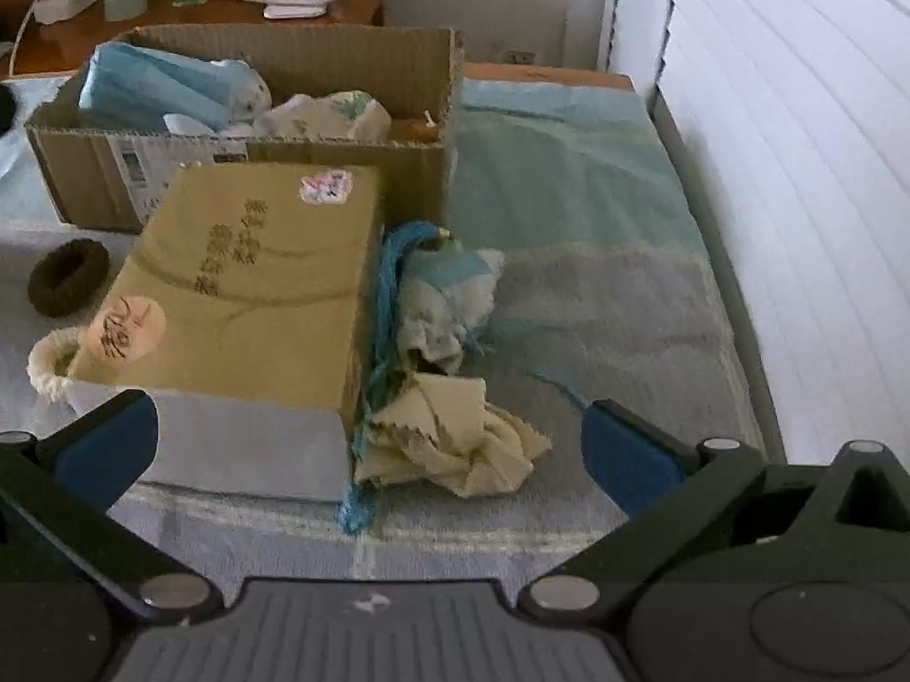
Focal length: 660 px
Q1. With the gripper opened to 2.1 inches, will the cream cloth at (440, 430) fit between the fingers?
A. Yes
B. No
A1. A. Yes

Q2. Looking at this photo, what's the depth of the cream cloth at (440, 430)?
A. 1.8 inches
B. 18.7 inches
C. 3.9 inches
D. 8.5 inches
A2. D. 8.5 inches

